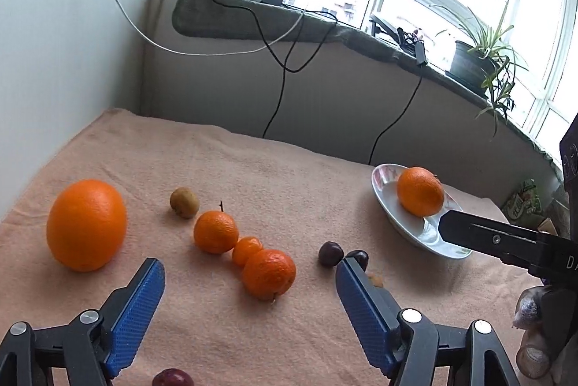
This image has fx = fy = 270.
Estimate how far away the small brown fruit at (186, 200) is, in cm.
25.0
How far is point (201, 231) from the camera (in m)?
0.212
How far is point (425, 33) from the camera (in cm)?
98.3
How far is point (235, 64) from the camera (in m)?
0.455
